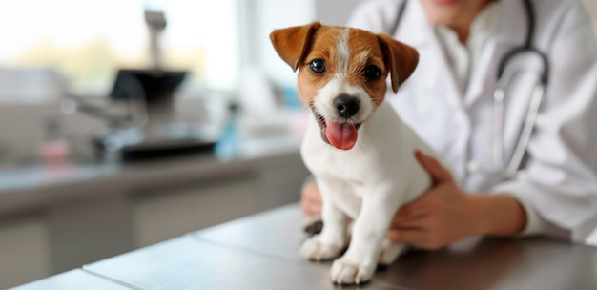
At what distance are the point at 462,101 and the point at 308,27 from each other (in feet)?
1.68

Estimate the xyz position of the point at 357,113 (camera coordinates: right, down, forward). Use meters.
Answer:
(0.06, -0.03, 0.48)

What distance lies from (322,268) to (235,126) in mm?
1480

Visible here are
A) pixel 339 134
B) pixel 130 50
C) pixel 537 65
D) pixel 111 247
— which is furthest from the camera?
pixel 130 50

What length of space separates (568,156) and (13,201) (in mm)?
1102

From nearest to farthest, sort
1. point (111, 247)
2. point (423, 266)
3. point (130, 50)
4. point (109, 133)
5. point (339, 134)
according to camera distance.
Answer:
point (339, 134), point (423, 266), point (111, 247), point (109, 133), point (130, 50)

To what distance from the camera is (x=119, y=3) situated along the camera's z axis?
82.4 inches

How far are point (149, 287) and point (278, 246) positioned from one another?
215 millimetres

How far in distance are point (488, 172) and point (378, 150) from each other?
0.45 meters

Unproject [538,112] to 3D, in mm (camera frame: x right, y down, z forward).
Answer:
(437, -60, 912)

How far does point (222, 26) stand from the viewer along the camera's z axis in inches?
99.6

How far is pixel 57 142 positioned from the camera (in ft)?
5.15

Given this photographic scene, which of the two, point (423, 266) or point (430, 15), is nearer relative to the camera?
point (423, 266)

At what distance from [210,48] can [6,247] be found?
62.3 inches

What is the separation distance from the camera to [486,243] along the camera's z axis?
75 centimetres

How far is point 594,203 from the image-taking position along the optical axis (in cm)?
86

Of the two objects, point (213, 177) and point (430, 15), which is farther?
point (213, 177)

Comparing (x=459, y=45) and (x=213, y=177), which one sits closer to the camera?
(x=459, y=45)

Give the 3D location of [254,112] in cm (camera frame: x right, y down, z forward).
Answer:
(-21, -15, 235)

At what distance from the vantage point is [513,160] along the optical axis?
0.92 meters

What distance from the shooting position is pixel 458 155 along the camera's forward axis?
959 mm

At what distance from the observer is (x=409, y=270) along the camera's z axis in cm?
63

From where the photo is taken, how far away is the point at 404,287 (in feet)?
1.87
